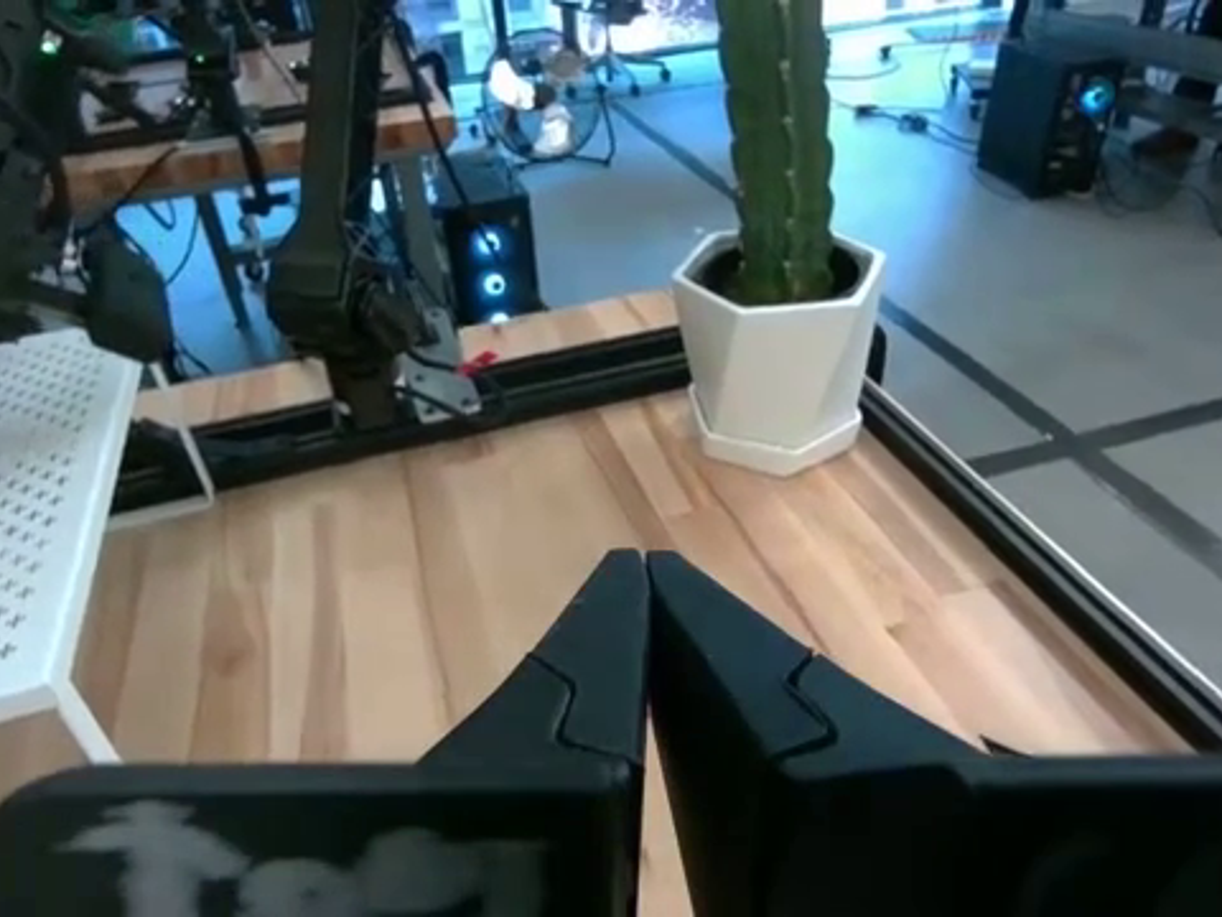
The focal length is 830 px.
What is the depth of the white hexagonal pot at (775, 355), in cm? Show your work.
Actual span ≈ 12.3 cm
Opposite edges: (685, 350), (865, 359)
Span in pixels = sqrt((865 - 685)^2 + (359 - 350)^2) = 180 px
Distance from the camera = focal length * actual span / span in pixels = 830 * 12.3 / 180 = 56.7 cm
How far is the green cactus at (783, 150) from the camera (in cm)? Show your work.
Actual span ≈ 6.1 cm
Opposite edges: (731, 152), (830, 150)
Span in pixels = sqrt((830 - 731)^2 + (152 - 150)^2) = 99 px
Distance from the camera = focal length * actual span / span in pixels = 830 * 6.1 / 99 = 51.1 cm
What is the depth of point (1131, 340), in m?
2.293
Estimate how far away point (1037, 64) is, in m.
3.019
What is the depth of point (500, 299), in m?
2.277
